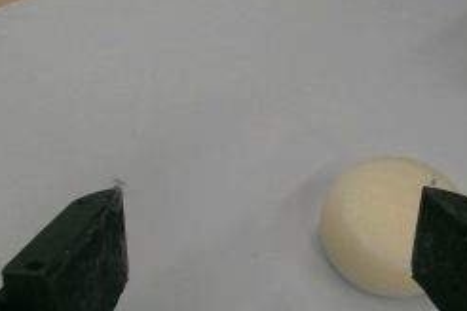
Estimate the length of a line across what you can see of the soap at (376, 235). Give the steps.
Physical size ~ 6.8 cm
Opposite edges: (360, 287), (403, 157)
Size in the image = sqrt((403 - 360)**2 + (287 - 157)**2) = 137 px
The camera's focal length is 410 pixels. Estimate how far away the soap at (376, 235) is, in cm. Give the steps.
Depth = focal length * physical size / size in the image = 410 * 6.8 / 137 = 20.4 cm
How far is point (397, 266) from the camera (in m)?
0.176
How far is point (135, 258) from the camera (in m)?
0.210
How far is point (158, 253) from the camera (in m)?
0.212
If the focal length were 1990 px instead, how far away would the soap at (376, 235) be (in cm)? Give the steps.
Depth = focal length * physical size / size in the image = 1990 * 6.8 / 137 = 98.8 cm
